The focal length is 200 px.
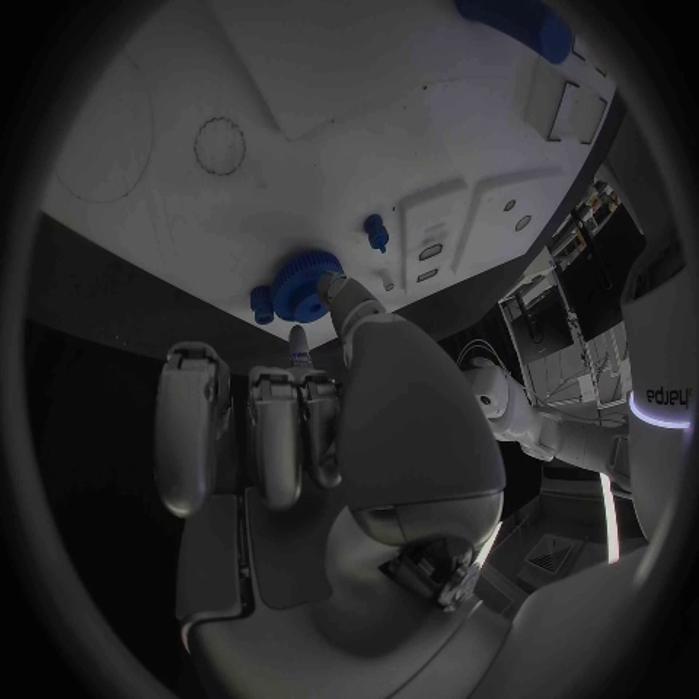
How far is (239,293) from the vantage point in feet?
0.472

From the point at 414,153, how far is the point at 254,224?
0.099 meters

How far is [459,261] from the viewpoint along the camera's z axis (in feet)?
0.620

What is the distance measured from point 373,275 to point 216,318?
156 millimetres

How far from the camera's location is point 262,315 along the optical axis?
14.5 cm

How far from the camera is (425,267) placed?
0.601 ft

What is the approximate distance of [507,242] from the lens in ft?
0.582

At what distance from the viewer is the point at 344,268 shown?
165 millimetres

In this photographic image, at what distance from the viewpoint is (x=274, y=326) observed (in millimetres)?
213

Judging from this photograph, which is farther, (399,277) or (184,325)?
(399,277)

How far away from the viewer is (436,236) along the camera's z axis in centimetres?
14.4

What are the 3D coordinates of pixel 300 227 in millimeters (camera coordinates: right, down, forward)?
(-28, -62, 114)

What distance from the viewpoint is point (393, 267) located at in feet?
0.604

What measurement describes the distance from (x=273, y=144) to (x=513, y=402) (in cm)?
42.6

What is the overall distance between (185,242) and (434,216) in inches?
6.60

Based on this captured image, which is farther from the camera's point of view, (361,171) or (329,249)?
(329,249)

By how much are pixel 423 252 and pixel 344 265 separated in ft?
0.236

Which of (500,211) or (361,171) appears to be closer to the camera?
(361,171)

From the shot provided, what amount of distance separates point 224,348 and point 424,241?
240 millimetres

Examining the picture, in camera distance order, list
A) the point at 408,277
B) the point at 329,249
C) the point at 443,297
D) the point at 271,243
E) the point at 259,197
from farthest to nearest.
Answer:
the point at 443,297
the point at 408,277
the point at 329,249
the point at 271,243
the point at 259,197

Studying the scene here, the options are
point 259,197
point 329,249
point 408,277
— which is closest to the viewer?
point 259,197

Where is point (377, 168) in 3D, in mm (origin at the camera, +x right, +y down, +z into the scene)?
(19, -82, 92)

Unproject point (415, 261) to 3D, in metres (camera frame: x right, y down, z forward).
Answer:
(0.067, -0.066, 0.169)
